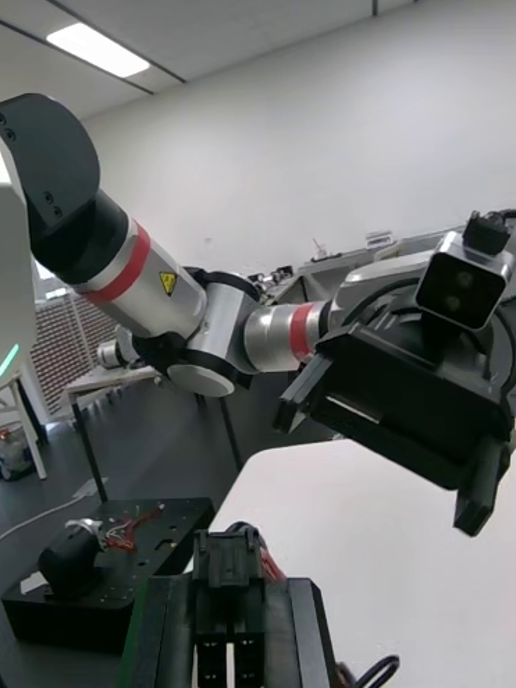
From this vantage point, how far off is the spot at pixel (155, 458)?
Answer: 328.2 centimetres
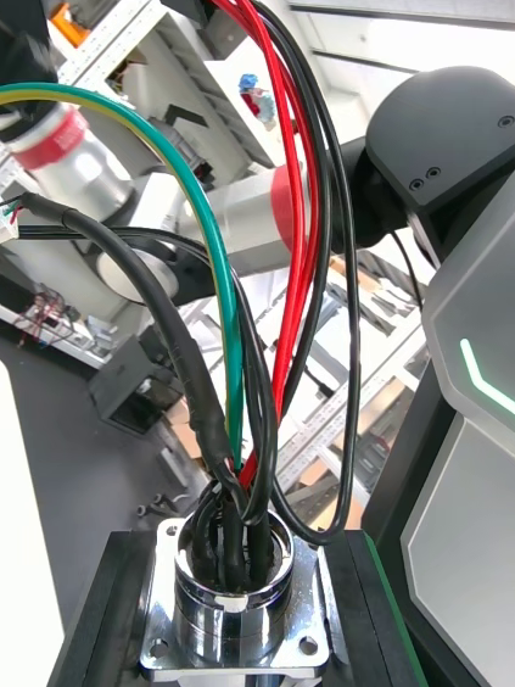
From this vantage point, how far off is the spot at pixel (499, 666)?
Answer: 20.1 centimetres
